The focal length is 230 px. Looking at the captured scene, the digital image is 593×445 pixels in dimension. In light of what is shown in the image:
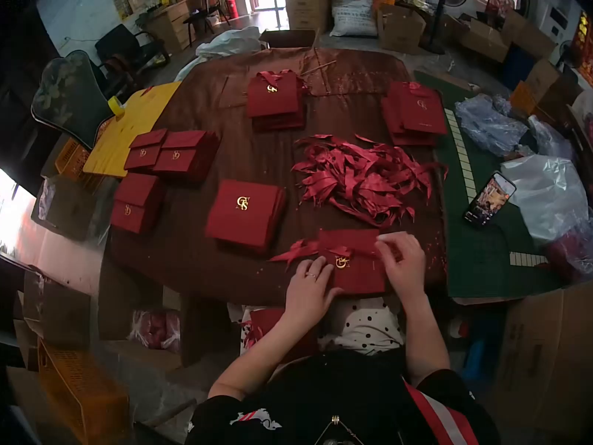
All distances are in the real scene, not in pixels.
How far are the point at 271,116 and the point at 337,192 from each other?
32.1 centimetres

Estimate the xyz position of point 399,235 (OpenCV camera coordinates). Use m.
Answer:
(0.179, 0.024, 0.369)

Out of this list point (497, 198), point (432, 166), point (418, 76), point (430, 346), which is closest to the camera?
point (430, 346)

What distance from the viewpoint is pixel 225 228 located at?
49.2cm

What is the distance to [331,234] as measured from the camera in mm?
497

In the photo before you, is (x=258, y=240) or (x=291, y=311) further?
(x=258, y=240)

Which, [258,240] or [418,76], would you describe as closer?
[258,240]

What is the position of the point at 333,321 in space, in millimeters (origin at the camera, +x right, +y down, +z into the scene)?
(94, 255, 542)

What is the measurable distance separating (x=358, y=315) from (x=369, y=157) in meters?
0.39

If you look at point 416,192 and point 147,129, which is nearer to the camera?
point 416,192

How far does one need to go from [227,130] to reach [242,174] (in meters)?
0.18

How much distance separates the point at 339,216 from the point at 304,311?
0.23 meters

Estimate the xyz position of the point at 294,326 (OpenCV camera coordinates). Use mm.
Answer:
(-5, 183, 370)

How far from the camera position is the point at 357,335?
0.49 metres

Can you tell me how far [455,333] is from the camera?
678 millimetres

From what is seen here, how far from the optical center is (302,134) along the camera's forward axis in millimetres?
614

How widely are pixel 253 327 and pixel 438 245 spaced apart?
0.48 metres

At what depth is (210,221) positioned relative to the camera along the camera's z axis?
49.7 centimetres

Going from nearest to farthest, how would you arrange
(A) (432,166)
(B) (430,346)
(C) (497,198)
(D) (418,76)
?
(B) (430,346) < (C) (497,198) < (A) (432,166) < (D) (418,76)

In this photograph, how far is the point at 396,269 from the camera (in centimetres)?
35.7

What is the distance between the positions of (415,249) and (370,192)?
0.19 meters

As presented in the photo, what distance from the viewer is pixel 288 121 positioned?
62.1 cm

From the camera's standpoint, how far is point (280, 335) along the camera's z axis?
369 millimetres
